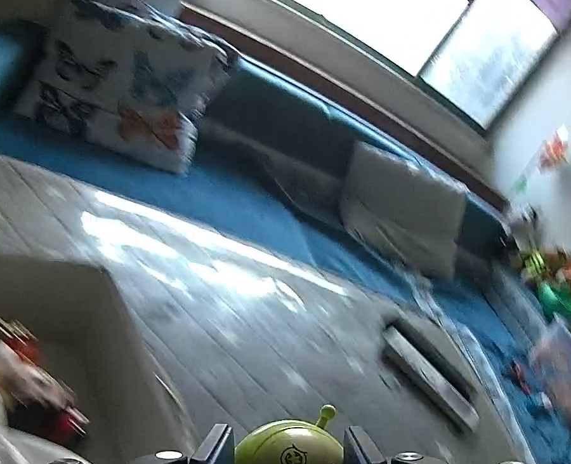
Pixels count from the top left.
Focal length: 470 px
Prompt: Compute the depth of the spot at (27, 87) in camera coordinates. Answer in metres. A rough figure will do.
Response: around 1.32 m

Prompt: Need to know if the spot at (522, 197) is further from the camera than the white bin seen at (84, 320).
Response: yep

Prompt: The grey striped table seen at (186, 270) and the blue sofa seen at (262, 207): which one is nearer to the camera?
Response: the grey striped table

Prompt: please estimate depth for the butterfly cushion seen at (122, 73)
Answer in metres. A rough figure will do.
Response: around 1.41 m

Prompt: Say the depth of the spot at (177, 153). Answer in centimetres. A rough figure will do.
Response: around 149 cm

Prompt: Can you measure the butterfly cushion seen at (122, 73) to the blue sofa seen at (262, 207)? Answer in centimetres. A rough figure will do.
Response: around 66 cm

